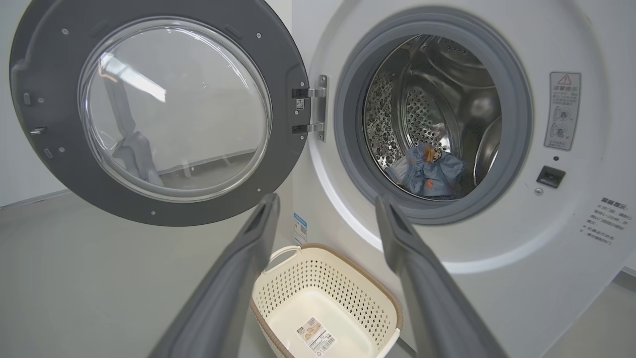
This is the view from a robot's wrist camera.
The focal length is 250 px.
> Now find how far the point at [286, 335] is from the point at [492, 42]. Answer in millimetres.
approx 625mm
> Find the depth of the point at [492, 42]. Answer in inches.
10.4in.
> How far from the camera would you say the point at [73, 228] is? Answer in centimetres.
Looks like 79.6cm.
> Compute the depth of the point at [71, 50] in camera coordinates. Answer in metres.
0.299m or so.
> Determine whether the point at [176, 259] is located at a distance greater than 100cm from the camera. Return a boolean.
false
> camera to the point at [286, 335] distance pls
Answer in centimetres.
I'd say 54.4cm.
